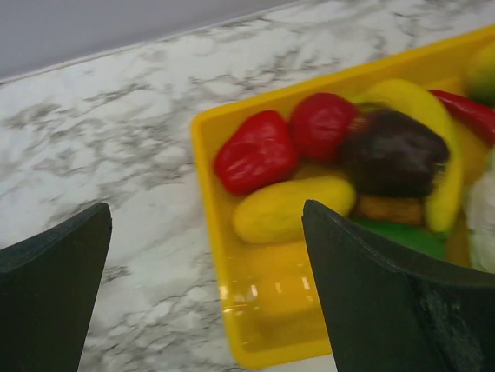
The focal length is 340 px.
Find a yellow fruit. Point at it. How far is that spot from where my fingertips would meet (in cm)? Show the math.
Where the fingertips would meet: pixel (205, 210), depth ≈ 14.9 cm
Yellow fruit: pixel (267, 217), depth ≈ 31.8 cm
Ahead = object depth − fingertip depth = 31.8 − 14.9 = 16.9 cm
Right of the fingertips ≈ 5.1 cm
Down from the fingertips ≈ 2.9 cm
Distance = √(ahead² + right² + down²) = √(16.9² + 5.1² + 2.9²) = 17.9 cm
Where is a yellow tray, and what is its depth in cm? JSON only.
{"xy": [270, 302], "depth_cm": 34.0}
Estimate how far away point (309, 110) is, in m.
0.33
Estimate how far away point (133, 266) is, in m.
0.39
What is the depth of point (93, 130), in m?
0.48
